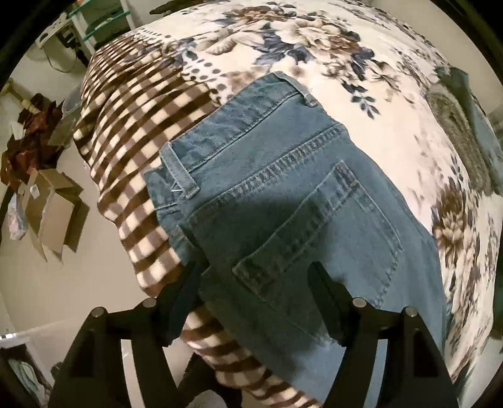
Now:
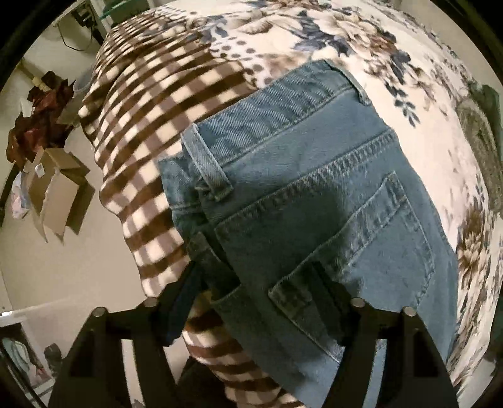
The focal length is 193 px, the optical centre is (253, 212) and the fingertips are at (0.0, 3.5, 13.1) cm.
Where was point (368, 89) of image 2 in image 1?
[324, 91]
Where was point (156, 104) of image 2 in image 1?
[140, 127]
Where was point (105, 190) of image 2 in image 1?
[102, 201]
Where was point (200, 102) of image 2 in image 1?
[175, 122]
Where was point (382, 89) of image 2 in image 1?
[338, 88]
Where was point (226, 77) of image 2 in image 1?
[195, 99]
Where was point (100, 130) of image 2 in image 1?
[93, 150]
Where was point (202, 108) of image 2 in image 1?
[177, 127]
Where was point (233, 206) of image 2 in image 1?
[200, 201]
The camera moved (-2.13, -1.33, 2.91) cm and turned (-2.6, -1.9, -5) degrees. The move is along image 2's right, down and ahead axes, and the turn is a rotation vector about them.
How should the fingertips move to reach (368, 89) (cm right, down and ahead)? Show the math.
Match in image 1: (324, 91)
Lens distortion: too large to triangulate
Depth by eye ≈ 15.1 cm
Right of the camera ≈ 12.6 cm
Down from the camera ≈ -13.4 cm
From the fingertips = (right, down, depth) - fingertips = (12.6, -13.4, 15.1) - (0.0, 3.5, 13.1) = (12.6, -16.9, 2.0) cm
Would closing now pinch that exact spot? no
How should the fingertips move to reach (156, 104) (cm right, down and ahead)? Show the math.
Match in image 1: (140, 127)
Lens distortion: too large to triangulate
Depth by eye ≈ 14.0 cm
Right of the camera ≈ -8.8 cm
Down from the camera ≈ -9.8 cm
From the fingertips = (right, down, depth) - fingertips = (-8.8, -9.8, 14.0) - (0.0, 3.5, 13.1) = (-8.8, -13.3, 0.9) cm
Would closing now pinch that exact spot? no
